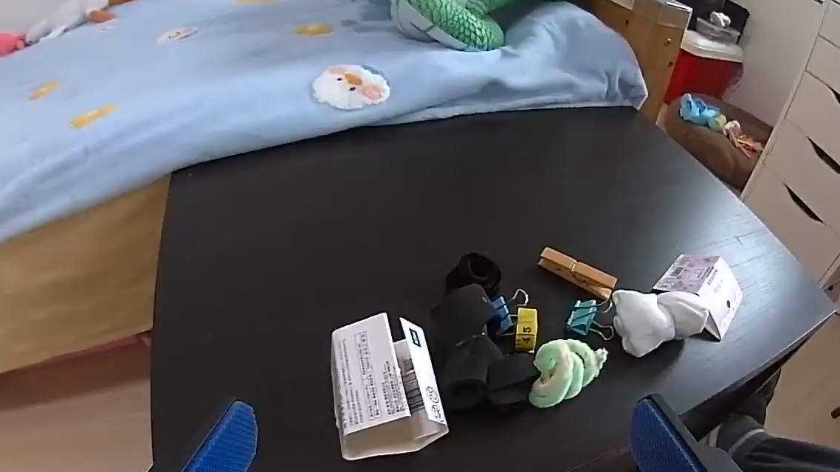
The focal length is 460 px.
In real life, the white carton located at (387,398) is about 7.6 centimetres long.
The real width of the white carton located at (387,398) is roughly 5.3 centimetres.
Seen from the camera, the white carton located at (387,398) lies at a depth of 21.6 centimetres.
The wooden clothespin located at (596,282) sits 32.3 centimetres from the camera.
